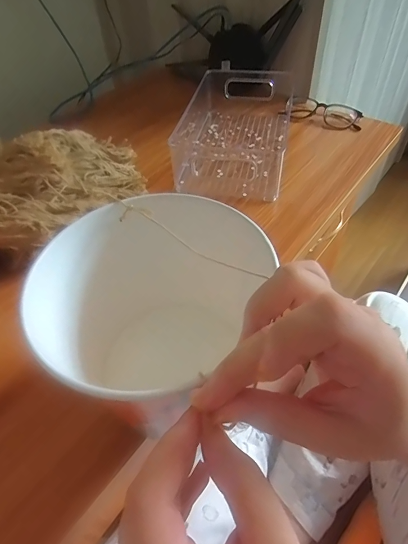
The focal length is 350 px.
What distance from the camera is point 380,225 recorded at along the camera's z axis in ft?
4.417

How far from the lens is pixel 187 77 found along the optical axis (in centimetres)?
76.1

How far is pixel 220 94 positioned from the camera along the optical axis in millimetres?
633

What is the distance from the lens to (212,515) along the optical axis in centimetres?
39.7

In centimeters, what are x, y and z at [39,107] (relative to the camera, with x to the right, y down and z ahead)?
(-33.1, -33.2, 71.1)

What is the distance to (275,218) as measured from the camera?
0.483m

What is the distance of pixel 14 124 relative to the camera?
0.711 m

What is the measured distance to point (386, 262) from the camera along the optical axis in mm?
1359

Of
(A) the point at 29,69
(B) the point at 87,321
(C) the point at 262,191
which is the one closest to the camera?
(B) the point at 87,321

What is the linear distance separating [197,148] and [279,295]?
1.510ft

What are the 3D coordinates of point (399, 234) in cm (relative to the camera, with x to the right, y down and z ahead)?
(75.1, -14.4, 135.7)

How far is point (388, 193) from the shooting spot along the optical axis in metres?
1.359

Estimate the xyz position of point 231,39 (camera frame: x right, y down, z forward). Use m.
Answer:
(0.053, -0.445, 0.675)

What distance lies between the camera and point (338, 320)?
134 millimetres

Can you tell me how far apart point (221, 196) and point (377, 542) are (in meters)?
0.506

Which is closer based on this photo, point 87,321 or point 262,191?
point 87,321

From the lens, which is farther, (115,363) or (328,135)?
(328,135)

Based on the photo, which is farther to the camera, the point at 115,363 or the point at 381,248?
the point at 381,248

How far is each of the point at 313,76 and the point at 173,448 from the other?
0.747 metres

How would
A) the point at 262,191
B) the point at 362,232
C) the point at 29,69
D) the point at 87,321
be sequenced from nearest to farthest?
the point at 87,321
the point at 262,191
the point at 29,69
the point at 362,232

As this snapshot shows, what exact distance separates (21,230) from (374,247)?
1291 millimetres

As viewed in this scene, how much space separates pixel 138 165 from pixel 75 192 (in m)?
0.268

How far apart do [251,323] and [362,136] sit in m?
0.555
